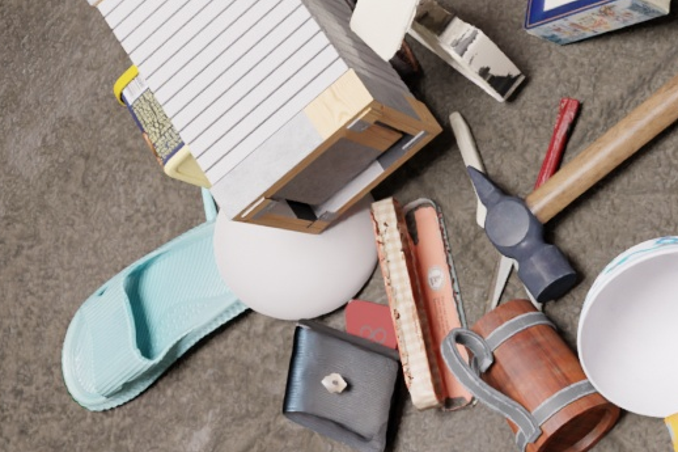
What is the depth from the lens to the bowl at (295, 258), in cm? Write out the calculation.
Edge pixels: (215, 259), (377, 259)
Physical span across the view ≈ 14.1 cm
Span in the image = 377 - 215 = 162 px
Focal length ≈ 1200 px
Distance from the camera = focal length * physical span / span in the image = 1200 * 14.1 / 162 = 104.4 cm
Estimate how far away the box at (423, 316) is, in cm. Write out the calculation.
Edge pixels: (402, 205), (448, 409)
Physical span across the view ≈ 17.4 cm
Span in the image = sqrt((448 - 402)^2 + (409 - 205)^2) = 209 px
Distance from the camera = focal length * physical span / span in the image = 1200 * 17.4 / 209 = 99.9 cm
